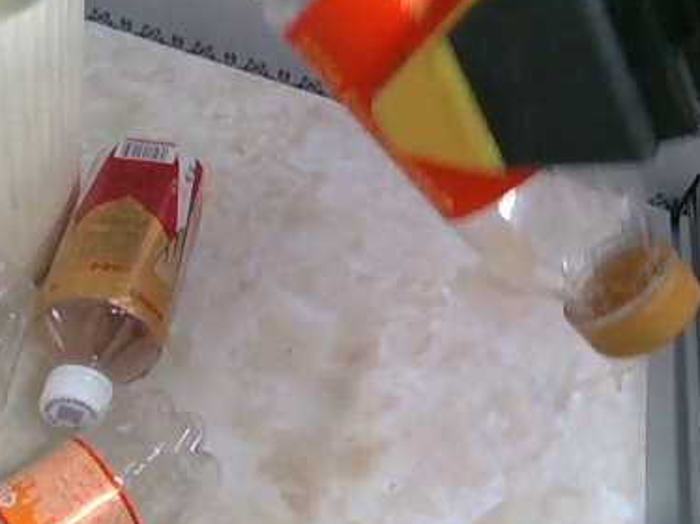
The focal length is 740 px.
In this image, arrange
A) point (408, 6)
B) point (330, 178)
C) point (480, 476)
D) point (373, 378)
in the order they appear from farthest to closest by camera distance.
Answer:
point (330, 178)
point (373, 378)
point (480, 476)
point (408, 6)

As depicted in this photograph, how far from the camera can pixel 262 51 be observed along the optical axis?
731mm

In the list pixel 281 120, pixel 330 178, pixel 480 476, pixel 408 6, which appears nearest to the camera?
pixel 408 6

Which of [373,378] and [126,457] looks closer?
[126,457]

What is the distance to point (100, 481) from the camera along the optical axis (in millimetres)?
285

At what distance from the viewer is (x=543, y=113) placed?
0.166m

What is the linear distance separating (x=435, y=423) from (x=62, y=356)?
199mm

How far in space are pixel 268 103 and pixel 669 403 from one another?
387mm

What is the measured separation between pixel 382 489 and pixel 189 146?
310mm

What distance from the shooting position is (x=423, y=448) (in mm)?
396

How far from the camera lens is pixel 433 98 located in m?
0.174

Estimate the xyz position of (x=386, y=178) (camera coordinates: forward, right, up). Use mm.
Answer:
(576, 28, 65)

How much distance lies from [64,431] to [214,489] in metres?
0.091

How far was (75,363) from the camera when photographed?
339 millimetres

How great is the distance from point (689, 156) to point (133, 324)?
1.712ft

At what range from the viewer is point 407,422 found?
0.406 meters

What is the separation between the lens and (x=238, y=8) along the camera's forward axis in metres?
0.711

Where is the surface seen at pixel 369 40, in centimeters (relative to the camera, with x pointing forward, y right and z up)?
(19.3, 0.5, 5.8)

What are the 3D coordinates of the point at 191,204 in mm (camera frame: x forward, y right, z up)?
(429, -92, 33)

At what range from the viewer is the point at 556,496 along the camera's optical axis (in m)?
0.388

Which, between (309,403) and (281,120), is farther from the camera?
(281,120)

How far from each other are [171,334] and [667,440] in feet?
0.972

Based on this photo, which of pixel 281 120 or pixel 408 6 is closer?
pixel 408 6
